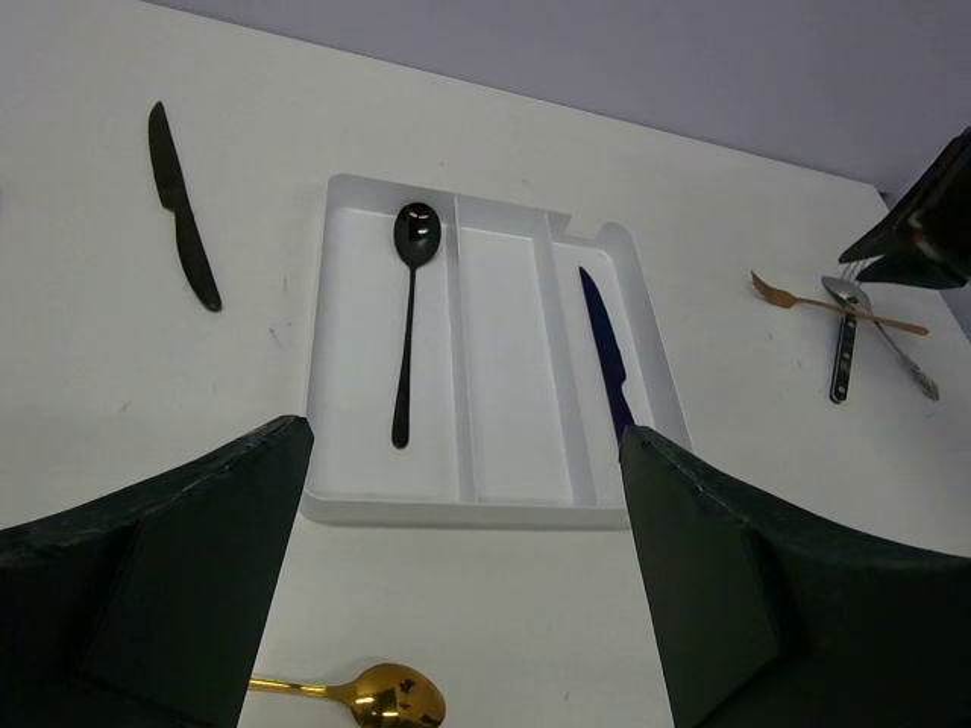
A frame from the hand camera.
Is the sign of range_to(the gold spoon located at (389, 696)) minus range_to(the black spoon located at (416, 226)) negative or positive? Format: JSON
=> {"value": "negative"}
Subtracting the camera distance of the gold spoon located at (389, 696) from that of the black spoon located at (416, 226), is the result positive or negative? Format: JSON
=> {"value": "positive"}
